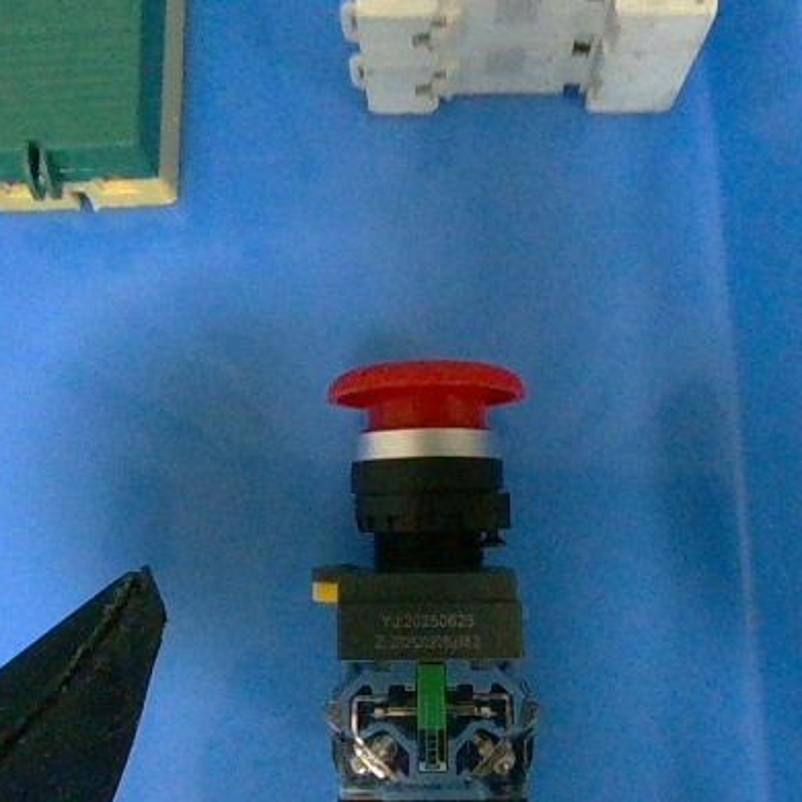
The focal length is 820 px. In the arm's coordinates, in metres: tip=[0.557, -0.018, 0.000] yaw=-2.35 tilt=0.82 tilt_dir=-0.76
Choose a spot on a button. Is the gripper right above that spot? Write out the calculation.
Button: at (424, 609)
Where the gripper would land: (456, 601)
Gap right in the picture ~ -0.005 m
Gap up in the picture ~ -0.002 m
Picture right, in the arm's axes = (cos(yaw), sin(yaw)) = (cos(-2.35), sin(-2.35)) = (-0.703, -0.711)
Picture up, in the arm's axes = (-sin(yaw), cos(yaw)) = (0.711, -0.703)
Move = gap right * picture right + gap up * picture up = -0.005 * (-0.703, -0.711) + (-0.002) * (0.711, -0.703) = (0.002, 0.005) m
Target = tip + move = (0.557, -0.018) + (0.002, 0.005) = (0.559, -0.013) m
Length of the move = sqrt(0.002**2 + 0.005**2) = 0.005 m
Lined up (within 0.02 m)? 0.005 < 0.02, so yes
